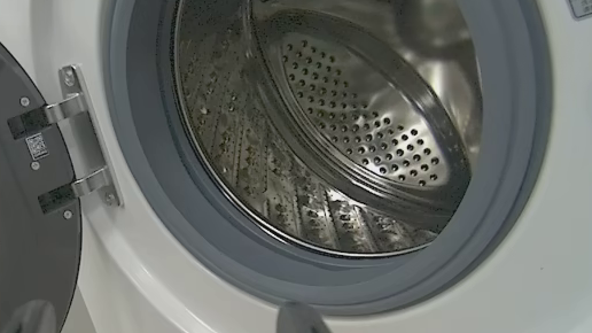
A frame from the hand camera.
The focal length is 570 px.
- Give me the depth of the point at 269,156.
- It's roughly 70 cm from the lens.
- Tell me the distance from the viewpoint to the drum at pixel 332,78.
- Close to 72 cm.
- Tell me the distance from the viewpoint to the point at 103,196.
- Depth: 51 cm.
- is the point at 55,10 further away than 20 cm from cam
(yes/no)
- Yes
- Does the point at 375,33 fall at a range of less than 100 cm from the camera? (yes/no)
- Yes
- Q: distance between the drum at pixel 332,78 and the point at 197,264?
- Roughly 32 cm.
